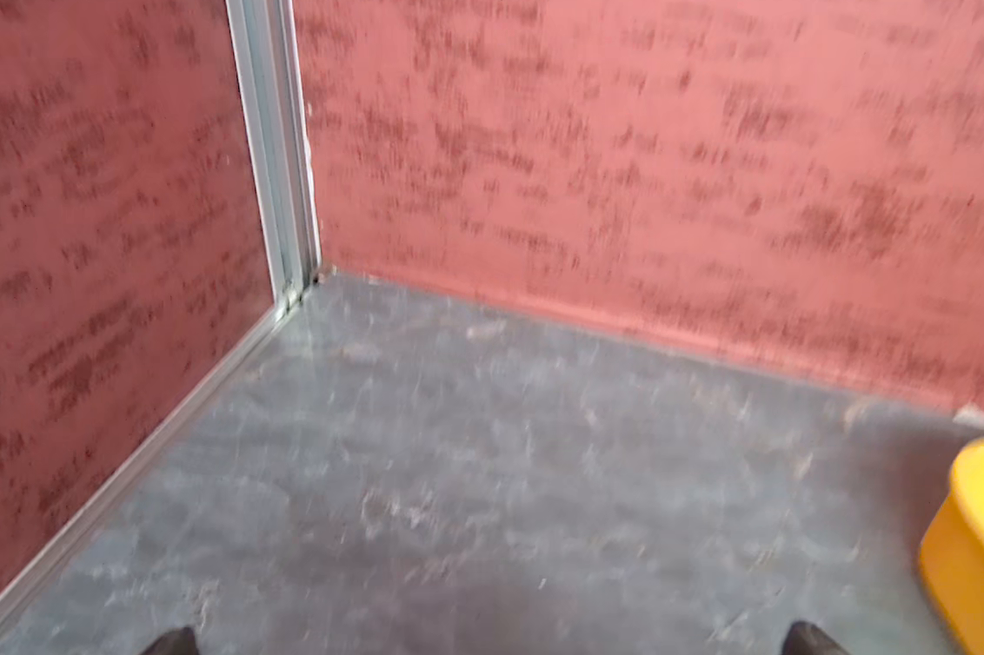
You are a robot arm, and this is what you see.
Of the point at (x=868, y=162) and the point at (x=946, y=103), the point at (x=946, y=103) is higher.
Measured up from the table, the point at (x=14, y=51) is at 20 cm.
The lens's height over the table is 28 cm.
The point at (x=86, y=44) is 19 cm above the table.
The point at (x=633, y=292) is 2 cm above the table.
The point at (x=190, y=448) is 0 cm above the table.
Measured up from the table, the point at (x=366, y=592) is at 0 cm.
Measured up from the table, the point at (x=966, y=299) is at 7 cm.
